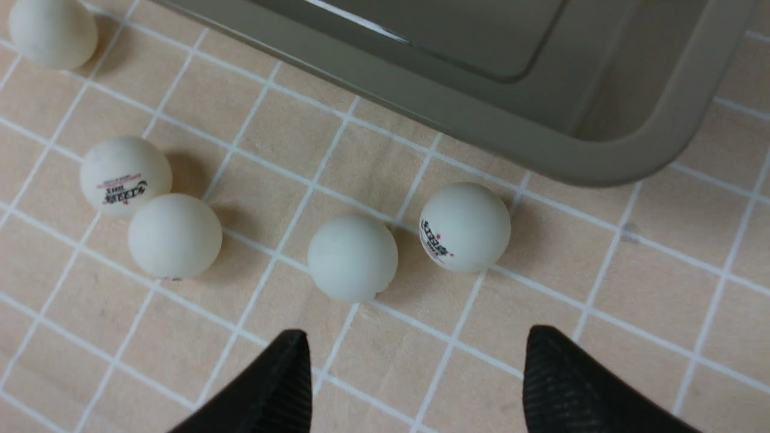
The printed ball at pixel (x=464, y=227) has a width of 0.039 m.
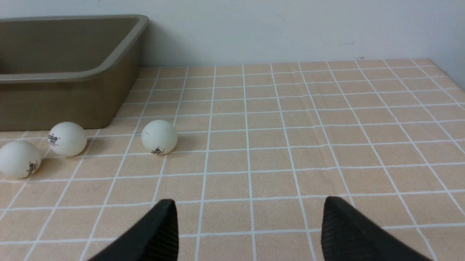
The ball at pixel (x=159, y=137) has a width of 0.040 m.
